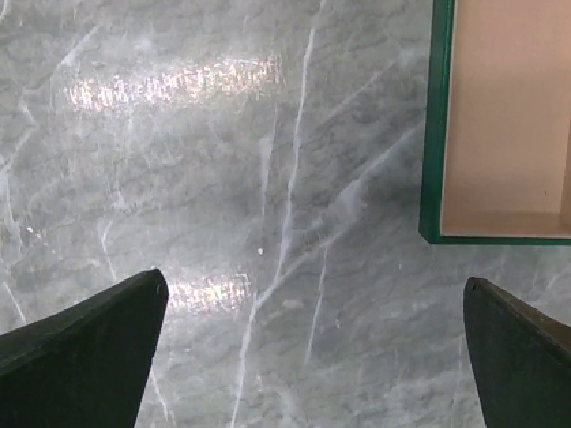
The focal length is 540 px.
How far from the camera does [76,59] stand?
231 mm

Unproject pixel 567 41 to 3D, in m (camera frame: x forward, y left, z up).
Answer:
(0.220, -0.122, 0.074)

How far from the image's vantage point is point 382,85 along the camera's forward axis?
0.230 m

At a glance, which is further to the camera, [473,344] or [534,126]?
[534,126]

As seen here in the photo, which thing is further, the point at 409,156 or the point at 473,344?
the point at 409,156

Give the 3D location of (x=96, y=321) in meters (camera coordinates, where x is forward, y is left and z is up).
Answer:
(0.112, 0.038, -0.022)

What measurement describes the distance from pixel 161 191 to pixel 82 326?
139mm

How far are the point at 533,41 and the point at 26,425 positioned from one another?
0.741 feet

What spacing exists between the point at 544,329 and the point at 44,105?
0.705 feet

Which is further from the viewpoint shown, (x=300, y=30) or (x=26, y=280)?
(x=26, y=280)

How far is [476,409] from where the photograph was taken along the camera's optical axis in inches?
10.19

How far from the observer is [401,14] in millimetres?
224

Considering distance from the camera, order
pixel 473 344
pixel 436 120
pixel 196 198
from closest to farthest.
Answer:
pixel 473 344, pixel 436 120, pixel 196 198

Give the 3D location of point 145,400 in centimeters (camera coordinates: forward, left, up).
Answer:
(26.0, 6.7, -8.9)

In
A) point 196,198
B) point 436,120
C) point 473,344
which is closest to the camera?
point 473,344

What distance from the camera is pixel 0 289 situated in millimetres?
251

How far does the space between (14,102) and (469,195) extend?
200 mm

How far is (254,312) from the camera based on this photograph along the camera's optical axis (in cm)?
25.1

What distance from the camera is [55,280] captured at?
0.818 ft

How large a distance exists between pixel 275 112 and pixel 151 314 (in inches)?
4.66

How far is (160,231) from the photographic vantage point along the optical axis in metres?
0.244

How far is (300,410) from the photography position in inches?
10.25

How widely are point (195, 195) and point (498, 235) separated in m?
0.132
